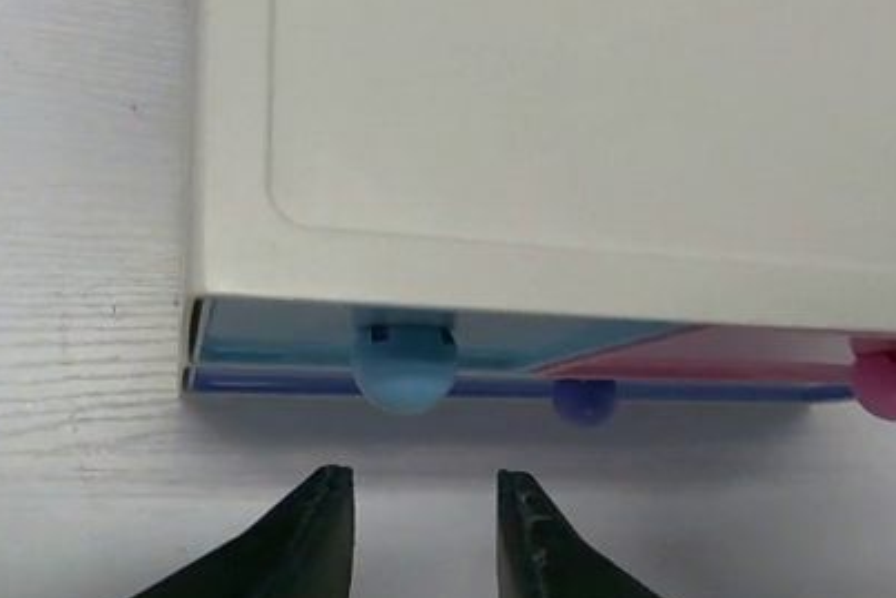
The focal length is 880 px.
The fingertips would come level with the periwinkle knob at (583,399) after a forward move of 75 millimetres.
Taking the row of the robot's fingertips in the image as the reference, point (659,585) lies below it.
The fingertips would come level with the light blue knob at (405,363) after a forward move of 17 millimetres.
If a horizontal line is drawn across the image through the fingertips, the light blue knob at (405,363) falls above it.
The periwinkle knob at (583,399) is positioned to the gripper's right.
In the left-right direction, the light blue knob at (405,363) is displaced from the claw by 3 millimetres left.
